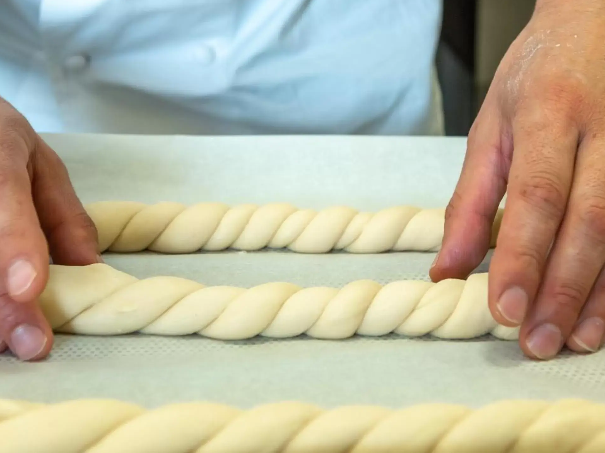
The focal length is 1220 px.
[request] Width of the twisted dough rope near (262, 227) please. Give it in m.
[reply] ~0.020 meters.
